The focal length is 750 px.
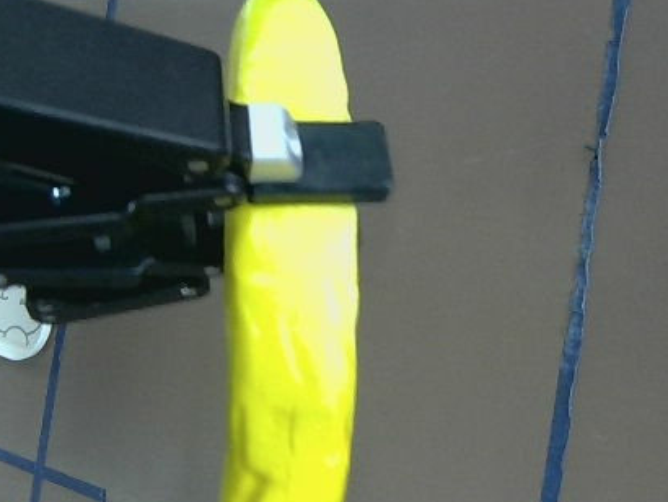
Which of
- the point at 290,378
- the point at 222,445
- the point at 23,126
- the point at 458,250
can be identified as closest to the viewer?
the point at 23,126

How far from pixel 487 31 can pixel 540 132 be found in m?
0.07

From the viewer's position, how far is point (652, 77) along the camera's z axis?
402 mm

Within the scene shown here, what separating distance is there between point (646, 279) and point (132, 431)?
14.91 inches

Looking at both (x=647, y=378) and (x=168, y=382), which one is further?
(x=168, y=382)

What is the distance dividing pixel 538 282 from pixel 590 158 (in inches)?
2.96

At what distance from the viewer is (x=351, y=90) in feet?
1.62

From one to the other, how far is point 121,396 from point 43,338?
0.313 ft

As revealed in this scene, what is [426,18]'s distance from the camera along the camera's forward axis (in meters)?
0.47

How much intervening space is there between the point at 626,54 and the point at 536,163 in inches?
3.00

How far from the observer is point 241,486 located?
0.745 feet

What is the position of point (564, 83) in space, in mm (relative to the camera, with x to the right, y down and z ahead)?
(132, -96, 425)

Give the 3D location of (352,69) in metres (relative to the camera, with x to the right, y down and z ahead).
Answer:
(0.012, -0.121, 0.496)

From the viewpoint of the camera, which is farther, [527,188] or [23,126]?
[527,188]

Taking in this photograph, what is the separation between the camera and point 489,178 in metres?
0.44

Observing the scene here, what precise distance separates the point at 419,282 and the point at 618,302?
0.12 m

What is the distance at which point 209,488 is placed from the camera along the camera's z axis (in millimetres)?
532

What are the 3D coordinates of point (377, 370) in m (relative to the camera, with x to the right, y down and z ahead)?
(0.027, 0.075, 0.473)

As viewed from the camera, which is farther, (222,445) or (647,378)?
(222,445)

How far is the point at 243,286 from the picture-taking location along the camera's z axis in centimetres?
21.8

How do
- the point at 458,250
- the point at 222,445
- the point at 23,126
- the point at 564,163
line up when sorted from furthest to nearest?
1. the point at 222,445
2. the point at 458,250
3. the point at 564,163
4. the point at 23,126

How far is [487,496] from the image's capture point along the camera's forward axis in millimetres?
434

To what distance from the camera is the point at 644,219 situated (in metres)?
0.40
